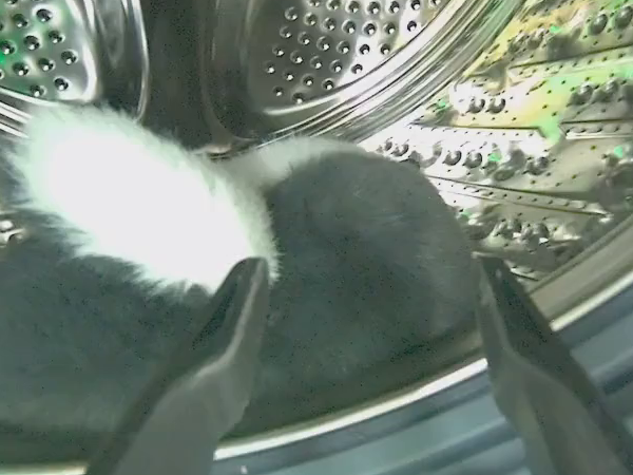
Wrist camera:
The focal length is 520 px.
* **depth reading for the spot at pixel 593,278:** 166 mm
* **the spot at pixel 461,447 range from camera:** 161 mm
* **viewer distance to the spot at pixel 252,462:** 170 mm
